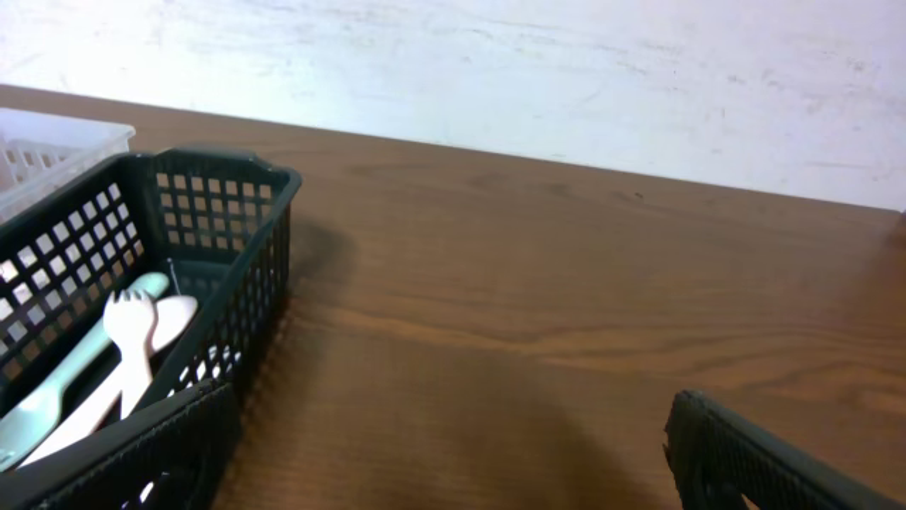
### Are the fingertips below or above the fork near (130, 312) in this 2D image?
below

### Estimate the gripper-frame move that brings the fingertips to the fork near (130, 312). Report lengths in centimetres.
19.6 centimetres left, 7.8 centimetres down, 16.6 centimetres forward

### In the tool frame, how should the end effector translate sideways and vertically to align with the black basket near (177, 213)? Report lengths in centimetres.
19.8 centimetres left, 4.0 centimetres down

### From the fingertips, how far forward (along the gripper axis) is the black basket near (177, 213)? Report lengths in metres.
about 0.240 metres

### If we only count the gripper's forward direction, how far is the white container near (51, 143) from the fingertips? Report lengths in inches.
about 10.2 inches

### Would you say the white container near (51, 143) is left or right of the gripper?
left

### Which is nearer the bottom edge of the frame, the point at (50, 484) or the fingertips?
the point at (50, 484)

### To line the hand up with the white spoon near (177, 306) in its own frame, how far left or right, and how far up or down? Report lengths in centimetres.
18.0 centimetres left, 8.6 centimetres down

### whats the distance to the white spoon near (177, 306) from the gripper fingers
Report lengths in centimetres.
about 27.3 centimetres

